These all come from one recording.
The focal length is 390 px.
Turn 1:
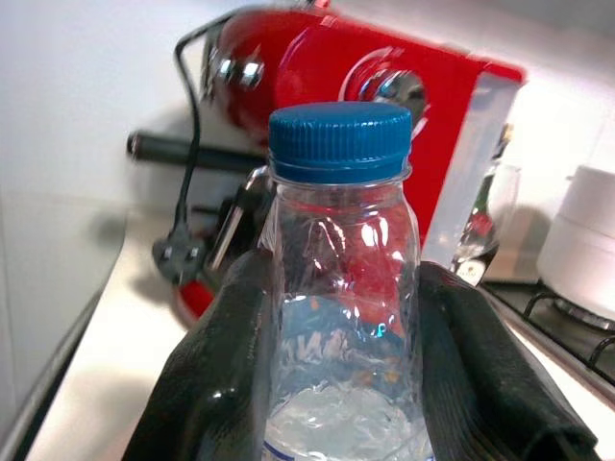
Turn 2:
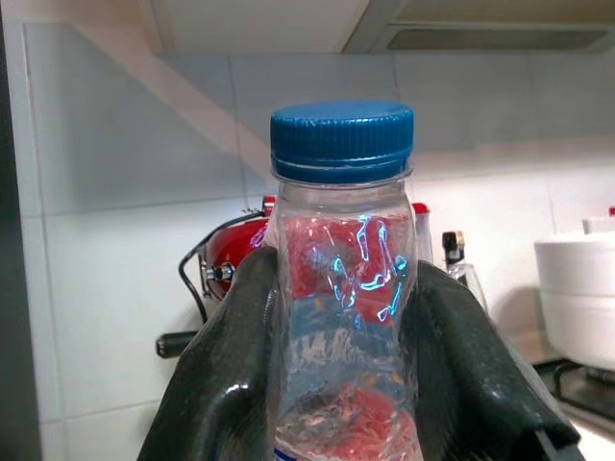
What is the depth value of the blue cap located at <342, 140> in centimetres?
Around 6.7 cm
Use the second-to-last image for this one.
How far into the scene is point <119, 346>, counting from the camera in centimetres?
Around 30.8 cm
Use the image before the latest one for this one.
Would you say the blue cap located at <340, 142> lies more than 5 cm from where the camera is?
Yep
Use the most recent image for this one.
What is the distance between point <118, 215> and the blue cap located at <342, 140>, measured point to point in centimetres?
Around 53.6 cm
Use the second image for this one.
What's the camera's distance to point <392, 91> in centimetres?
Around 65.8 cm
